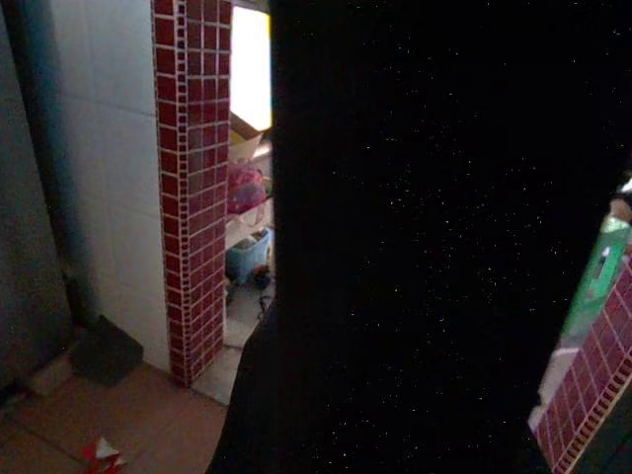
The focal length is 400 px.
Input: Estimate the camera's range to the spot at (600,458). I need it in millimetres.
Output: 720
Input: Check the photo: how much farther is the spot at (563,397) than the spot at (548,286) (millimetres)?
Output: 795
Input: I'd like the distance from the camera to the spot at (488,211). I need it in millimetres.
Output: 49
Input: For this image, determine the depth of the spot at (104,286). I need it in millimetres.
Output: 1067
Input: does the spot at (291,387) exceed 100 millimeters in distance from the camera
Output: No.
